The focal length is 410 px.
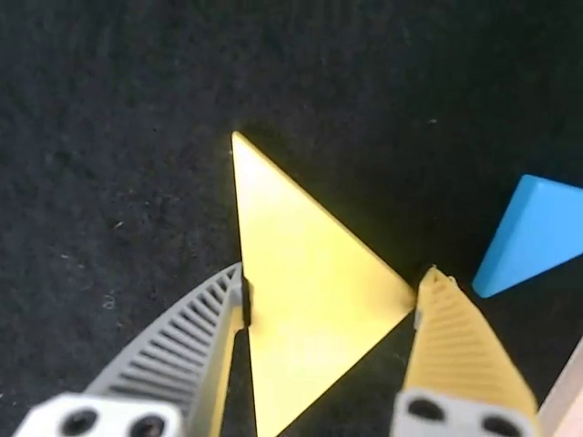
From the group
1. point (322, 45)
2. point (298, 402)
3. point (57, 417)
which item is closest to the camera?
point (57, 417)

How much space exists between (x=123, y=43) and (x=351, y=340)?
93 millimetres

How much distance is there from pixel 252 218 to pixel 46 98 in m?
0.057

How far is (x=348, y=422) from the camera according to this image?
133 mm

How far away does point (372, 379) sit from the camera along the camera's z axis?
0.128 m

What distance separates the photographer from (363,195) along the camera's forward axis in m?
0.107

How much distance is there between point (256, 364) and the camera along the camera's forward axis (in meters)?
0.118

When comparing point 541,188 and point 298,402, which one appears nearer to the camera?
point 541,188

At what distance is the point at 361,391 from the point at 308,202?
0.067 metres

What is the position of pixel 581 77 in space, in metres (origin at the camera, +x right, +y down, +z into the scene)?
(0.070, -0.032, 0.097)

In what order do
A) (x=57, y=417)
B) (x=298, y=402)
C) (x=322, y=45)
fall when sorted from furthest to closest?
(x=298, y=402) → (x=322, y=45) → (x=57, y=417)

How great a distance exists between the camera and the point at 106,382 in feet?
0.265

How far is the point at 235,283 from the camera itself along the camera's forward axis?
10.7 centimetres

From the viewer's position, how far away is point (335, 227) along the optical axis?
0.337 ft

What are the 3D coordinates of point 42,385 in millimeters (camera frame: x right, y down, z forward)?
(-75, 54, 130)

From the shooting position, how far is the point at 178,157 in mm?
104

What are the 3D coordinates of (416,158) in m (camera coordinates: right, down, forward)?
(0.034, -0.014, 0.104)

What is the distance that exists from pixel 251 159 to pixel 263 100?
14 mm

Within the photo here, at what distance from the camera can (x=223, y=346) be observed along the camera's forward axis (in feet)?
0.318

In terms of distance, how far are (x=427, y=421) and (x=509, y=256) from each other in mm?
52

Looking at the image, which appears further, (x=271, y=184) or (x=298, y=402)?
(x=298, y=402)

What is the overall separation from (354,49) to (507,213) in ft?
0.188

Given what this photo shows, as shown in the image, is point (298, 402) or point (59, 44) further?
point (298, 402)
